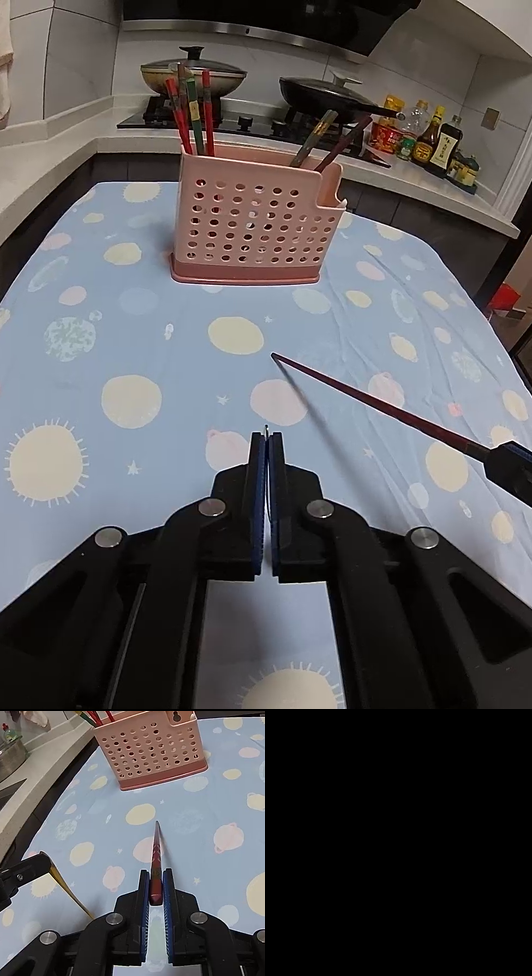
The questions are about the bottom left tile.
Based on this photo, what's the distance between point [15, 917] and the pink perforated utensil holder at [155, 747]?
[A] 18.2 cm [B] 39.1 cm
B
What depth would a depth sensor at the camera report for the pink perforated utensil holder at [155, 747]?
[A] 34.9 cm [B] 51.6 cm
A
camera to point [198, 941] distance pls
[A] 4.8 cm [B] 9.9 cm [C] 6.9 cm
C
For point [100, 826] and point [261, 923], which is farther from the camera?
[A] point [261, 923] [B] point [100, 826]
B
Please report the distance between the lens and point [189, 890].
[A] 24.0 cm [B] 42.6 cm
A
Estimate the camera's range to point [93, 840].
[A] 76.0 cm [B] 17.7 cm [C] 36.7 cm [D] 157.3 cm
C
